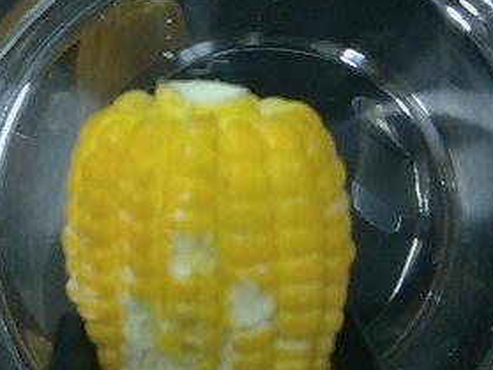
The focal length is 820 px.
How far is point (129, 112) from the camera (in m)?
0.16
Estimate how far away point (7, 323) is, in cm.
25.8
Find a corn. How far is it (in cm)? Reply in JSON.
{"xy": [209, 236], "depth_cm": 14.3}
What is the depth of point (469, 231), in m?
0.28
